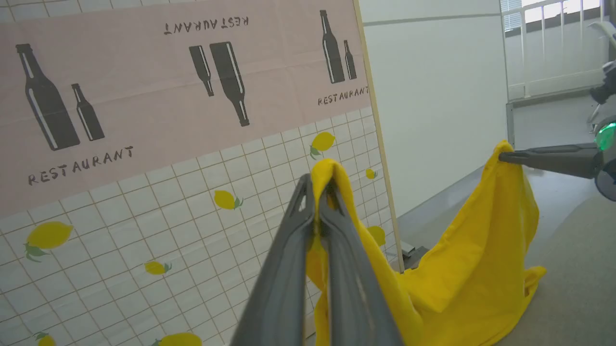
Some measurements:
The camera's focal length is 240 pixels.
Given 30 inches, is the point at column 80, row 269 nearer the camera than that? yep
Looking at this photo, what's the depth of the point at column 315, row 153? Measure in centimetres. 61.9 centimetres
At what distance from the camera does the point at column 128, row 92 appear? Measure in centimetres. 42.4 centimetres
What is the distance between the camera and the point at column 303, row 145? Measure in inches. 23.6 inches
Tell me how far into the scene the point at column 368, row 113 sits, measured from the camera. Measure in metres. 0.684 metres
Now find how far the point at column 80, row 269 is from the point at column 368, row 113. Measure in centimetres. 74.9 centimetres
